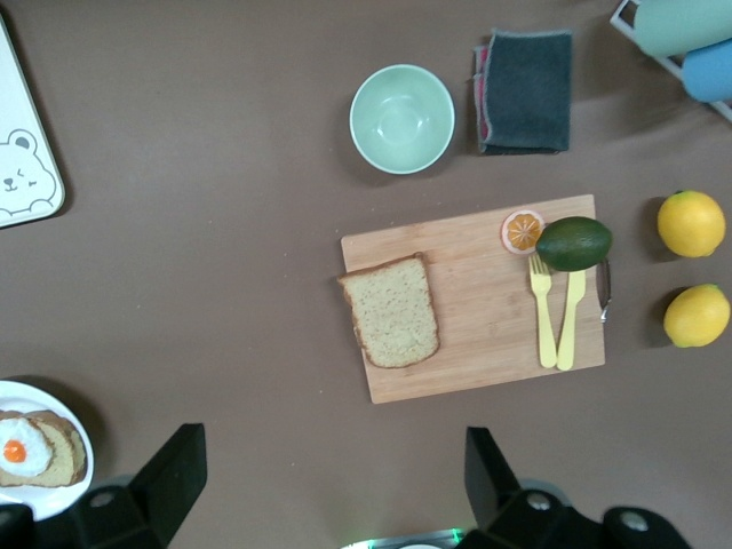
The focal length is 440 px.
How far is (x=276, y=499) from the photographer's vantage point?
665mm

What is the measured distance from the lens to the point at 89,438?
0.646m

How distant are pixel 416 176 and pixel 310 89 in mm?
172

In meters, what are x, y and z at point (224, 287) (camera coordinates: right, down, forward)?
(-0.196, 0.015, 0.601)

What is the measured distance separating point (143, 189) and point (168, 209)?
0.041 metres

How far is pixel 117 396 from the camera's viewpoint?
633 mm

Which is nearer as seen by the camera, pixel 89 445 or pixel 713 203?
pixel 713 203

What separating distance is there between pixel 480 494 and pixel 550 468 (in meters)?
0.620

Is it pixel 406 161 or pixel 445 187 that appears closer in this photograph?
pixel 406 161

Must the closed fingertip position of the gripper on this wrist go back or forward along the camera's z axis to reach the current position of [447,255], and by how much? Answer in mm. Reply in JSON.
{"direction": "forward", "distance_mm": 415}

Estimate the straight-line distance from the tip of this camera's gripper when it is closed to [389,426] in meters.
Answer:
0.504

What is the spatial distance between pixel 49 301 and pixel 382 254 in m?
0.463

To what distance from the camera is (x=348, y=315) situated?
2.002ft

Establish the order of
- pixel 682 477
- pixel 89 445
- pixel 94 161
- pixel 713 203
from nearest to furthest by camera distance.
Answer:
pixel 713 203 → pixel 94 161 → pixel 89 445 → pixel 682 477

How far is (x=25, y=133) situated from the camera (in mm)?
556

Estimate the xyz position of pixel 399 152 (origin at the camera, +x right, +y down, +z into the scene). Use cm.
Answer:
(3.8, -15.3, 54.9)

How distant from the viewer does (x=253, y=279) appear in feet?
1.966

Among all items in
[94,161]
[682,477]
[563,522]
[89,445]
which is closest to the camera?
[563,522]

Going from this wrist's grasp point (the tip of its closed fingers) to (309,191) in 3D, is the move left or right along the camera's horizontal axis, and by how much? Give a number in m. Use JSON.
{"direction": "left", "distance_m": 0.066}

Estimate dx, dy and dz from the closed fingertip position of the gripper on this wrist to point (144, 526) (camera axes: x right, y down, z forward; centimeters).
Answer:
(-3.9, -0.5, -6.7)

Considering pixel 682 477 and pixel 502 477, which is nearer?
pixel 502 477

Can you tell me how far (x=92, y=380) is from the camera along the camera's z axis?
2.060 feet

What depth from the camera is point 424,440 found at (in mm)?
646

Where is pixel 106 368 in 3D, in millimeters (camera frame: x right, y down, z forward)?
(-372, 132, 625)

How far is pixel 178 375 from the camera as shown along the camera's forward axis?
2.055 ft

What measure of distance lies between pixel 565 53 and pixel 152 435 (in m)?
0.757

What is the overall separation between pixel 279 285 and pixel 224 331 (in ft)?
0.336
